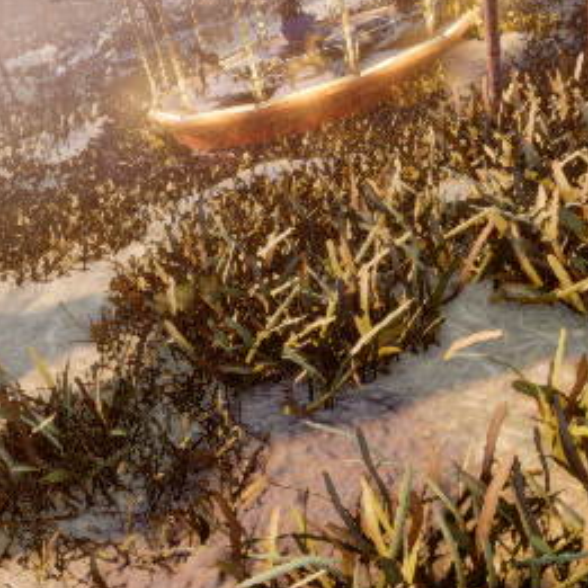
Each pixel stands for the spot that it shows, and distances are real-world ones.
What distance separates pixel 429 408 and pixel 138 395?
284 cm

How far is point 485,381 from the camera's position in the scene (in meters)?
6.08

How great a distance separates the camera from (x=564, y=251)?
722 cm

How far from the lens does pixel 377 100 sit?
16511 millimetres

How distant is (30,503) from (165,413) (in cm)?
151

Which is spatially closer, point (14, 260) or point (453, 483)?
point (453, 483)

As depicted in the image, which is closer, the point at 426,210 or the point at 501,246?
the point at 501,246

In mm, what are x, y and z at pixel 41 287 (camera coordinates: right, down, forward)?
(-3751, -94, 10305)

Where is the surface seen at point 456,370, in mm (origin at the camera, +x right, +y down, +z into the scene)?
(1290, 679, 6293)

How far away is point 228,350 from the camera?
6446mm

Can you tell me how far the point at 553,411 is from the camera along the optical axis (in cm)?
517

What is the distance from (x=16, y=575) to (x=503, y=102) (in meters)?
8.48

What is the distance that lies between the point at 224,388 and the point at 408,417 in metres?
1.82

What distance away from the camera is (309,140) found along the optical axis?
1516 cm

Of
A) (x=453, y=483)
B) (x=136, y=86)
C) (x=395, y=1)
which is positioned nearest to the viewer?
(x=453, y=483)

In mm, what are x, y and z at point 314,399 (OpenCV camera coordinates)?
(144, 948, 6347)

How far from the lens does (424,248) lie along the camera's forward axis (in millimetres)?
7741

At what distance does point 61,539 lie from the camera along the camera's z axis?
5.36 m

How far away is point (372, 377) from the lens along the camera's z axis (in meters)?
6.46

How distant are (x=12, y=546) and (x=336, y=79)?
1240cm

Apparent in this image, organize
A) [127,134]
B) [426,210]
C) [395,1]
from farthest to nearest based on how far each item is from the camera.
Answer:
[127,134]
[395,1]
[426,210]

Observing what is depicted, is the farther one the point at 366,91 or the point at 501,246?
the point at 366,91

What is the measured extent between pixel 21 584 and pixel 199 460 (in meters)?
1.68
